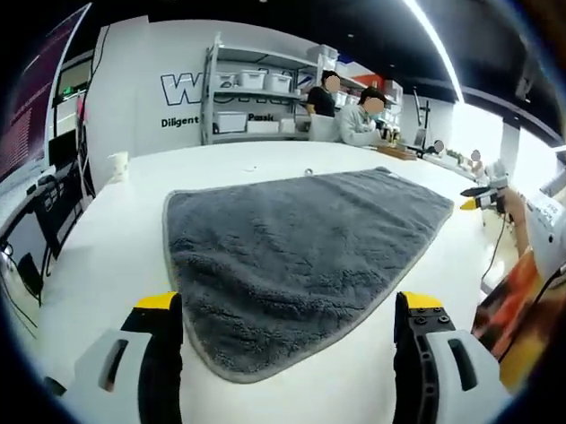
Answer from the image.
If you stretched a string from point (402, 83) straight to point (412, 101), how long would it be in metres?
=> I'd say 0.64 m.
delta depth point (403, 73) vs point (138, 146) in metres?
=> That's about 1.38 m.
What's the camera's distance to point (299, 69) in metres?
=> It's 2.51 m away.
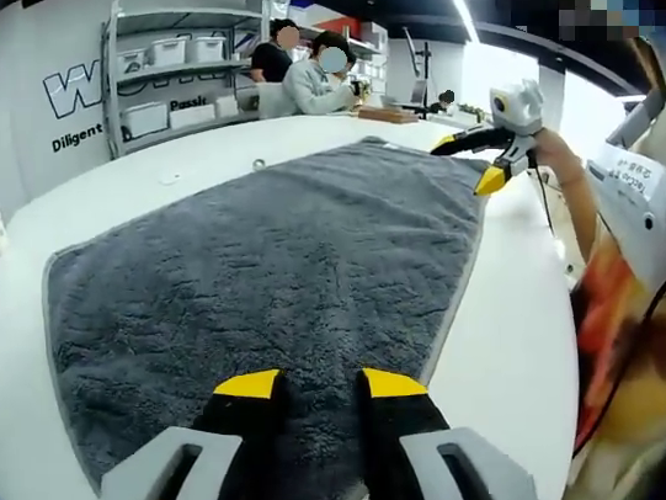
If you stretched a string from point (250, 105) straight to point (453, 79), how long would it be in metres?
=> I'd say 4.55 m.
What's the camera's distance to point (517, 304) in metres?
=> It's 0.17 m away.
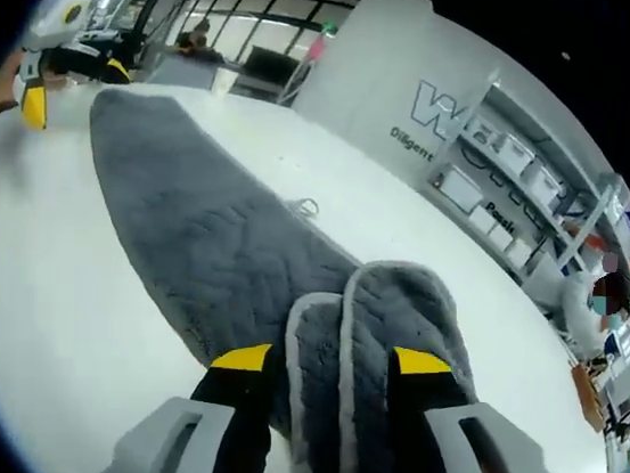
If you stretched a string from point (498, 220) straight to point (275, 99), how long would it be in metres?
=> I'd say 2.81 m.
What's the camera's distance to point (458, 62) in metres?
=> It's 1.72 m away.
